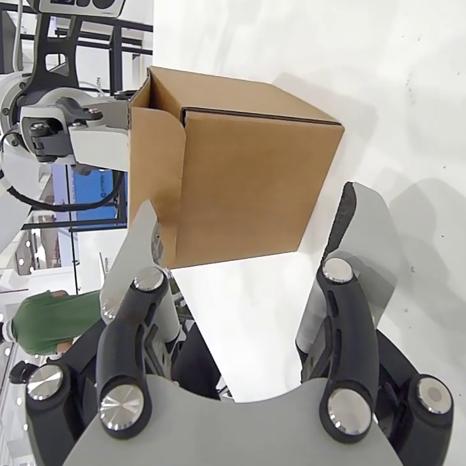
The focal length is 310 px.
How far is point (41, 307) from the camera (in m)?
1.732
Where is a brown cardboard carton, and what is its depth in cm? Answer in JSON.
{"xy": [229, 161], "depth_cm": 13.4}
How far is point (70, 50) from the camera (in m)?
0.244
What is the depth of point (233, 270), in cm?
29.8
